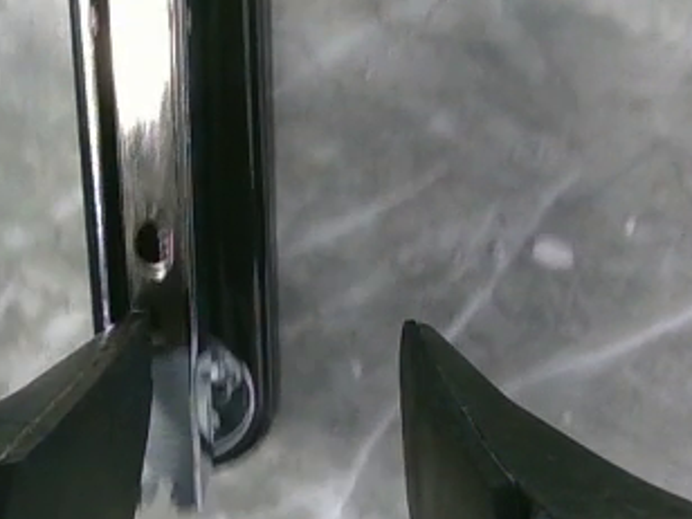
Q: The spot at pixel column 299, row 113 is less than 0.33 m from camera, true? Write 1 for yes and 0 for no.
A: 1
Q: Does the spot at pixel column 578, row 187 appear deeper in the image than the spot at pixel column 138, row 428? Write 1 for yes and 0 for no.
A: 1
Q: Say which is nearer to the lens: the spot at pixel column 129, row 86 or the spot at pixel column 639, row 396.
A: The spot at pixel column 129, row 86.
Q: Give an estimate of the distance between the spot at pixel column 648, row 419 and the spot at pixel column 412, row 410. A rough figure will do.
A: Just about 0.08 m.
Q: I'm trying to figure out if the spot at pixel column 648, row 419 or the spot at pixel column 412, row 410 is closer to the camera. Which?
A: The spot at pixel column 412, row 410.
